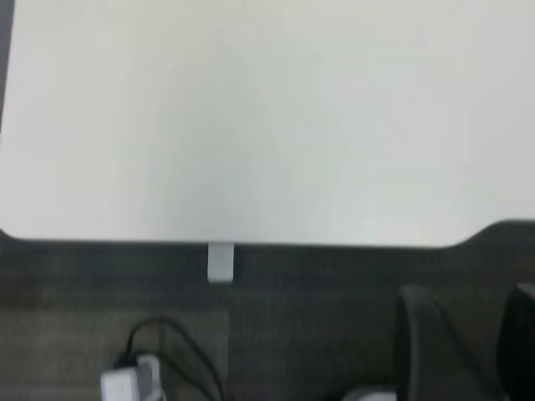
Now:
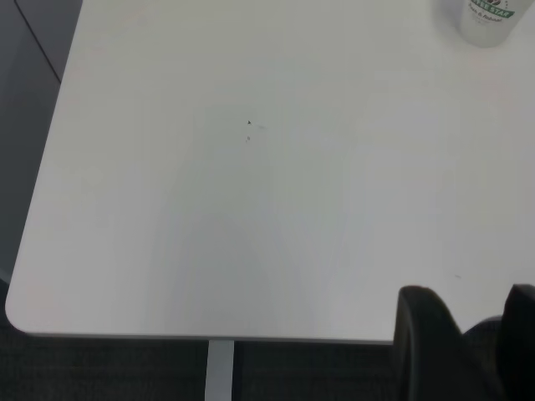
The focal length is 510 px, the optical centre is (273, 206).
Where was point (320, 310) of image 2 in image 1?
[321, 216]
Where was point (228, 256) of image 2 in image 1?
[224, 160]
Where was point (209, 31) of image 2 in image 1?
out of view
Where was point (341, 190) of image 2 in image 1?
[347, 83]
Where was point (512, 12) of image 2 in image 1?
out of view
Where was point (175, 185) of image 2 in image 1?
[162, 78]
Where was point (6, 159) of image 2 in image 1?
out of view
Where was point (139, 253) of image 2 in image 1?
[128, 156]
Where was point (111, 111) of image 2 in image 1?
out of view
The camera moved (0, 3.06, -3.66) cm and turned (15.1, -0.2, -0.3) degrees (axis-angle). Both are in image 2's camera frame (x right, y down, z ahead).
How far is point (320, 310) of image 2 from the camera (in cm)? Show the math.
In image 1: (321, 216)
Lens distortion: small
With the camera's turn undone = (321, 216) rotated by (-15.1, 0.2, 0.3) degrees = (324, 355)
Disparity in y = 355 - 310 = 45 px
Pixels from centre = 355 - 206 = 149 px
Depth = (focal length * move down - pixels from centre * move ahead) / disparity = (510 * 3.06 - 149 * (-3.66)) / 45 = (1560.6 - (-545.34)) / 45 = 2105.94 / 45 = 46.8 cm
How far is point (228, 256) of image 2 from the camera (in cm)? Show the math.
In image 1: (224, 160)
Lens distortion: small
With the camera's turn undone = (224, 160) rotated by (-15.1, 0.2, 0.3) degrees = (225, 295)
Disparity in y = 295 - 256 = 39 px
Pixels from centre = 295 - 206 = 89 px
Depth = (focal length * move down - pixels from centre * move ahead) / disparity = (510 * 3.06 - 89 * (-3.66)) / 39 = (1560.6 - (-325.74)) / 39 = 1886.34 / 39 = 48.4 cm
